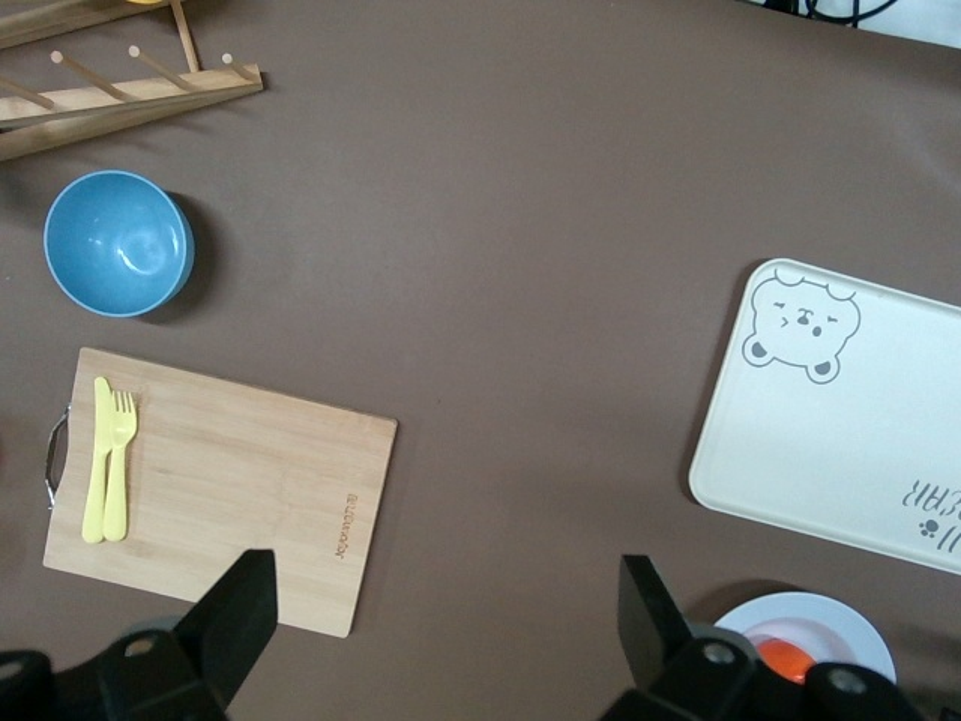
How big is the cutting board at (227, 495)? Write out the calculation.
Actual span ≈ 32.7 cm
Edge pixels: (66, 457), (373, 530)
Apparent span = √((373 − 66)² + (530 − 457)²) = 316 px
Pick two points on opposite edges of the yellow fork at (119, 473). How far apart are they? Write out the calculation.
Actual span ≈ 15.5 cm
Edge pixels: (115, 540), (126, 392)
Apparent span = √((126 − 115)² + (540 − 392)²) = 148 px
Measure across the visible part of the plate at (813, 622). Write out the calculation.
Actual span ≈ 15.9 cm
Edge pixels: (738, 606), (886, 646)
Apparent span = √((886 − 738)² + (646 − 606)²) = 153 px
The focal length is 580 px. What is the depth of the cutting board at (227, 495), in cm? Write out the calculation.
Distance = focal length × actual span ÷ apparent span = 580 × 32.7 ÷ 316 = 60.0 cm
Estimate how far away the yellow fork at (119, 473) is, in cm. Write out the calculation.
Distance = focal length × actual span ÷ apparent span = 580 × 15.5 ÷ 148 = 60.7 cm
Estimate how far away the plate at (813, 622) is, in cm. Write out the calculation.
Distance = focal length × actual span ÷ apparent span = 580 × 15.9 ÷ 153 = 60.3 cm
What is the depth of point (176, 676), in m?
0.10
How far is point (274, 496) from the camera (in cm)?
59.9
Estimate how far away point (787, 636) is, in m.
0.61
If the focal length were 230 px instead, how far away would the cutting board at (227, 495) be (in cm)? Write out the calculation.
Distance = focal length × actual span ÷ apparent span = 230 × 32.7 ÷ 316 = 23.8 cm
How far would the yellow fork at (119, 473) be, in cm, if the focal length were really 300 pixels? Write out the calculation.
Distance = focal length × actual span ÷ apparent span = 300 × 15.5 ÷ 148 = 31.4 cm
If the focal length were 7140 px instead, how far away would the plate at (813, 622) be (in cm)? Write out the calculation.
Distance = focal length × actual span ÷ apparent span = 7140 × 15.9 ÷ 153 = 742.0 cm
